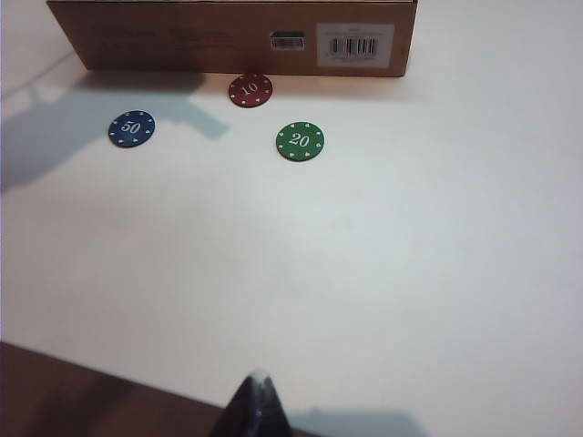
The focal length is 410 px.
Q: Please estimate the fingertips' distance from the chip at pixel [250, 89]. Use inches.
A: 12.0 in.
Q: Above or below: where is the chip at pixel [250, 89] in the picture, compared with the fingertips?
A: Above.
